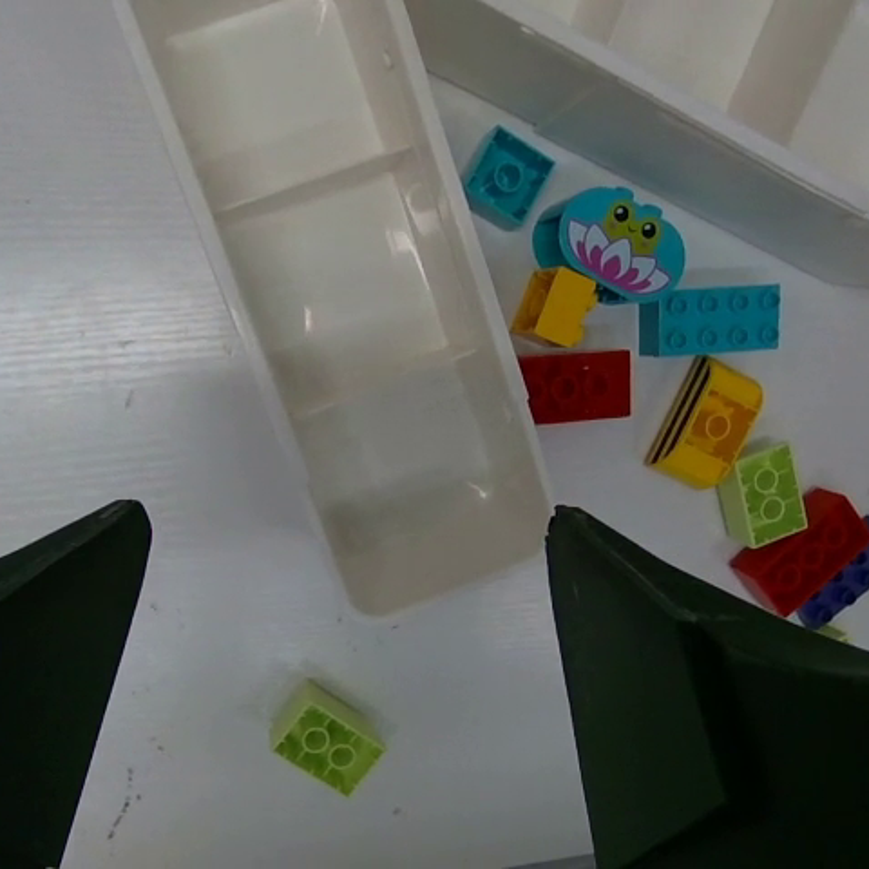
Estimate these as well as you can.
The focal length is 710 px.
To come at the red lego at column 788, row 571 from its side facing away from the gripper, should you approach it from its right or left, in the camera's view?
right
Would a sideways shift to the camera's left take the gripper away from or toward the red lego at column 788, row 571?
away from
Say the cyan lego at column 723, row 317 is blown leftward. Does it drift toward the middle or the edge of the image?
the middle
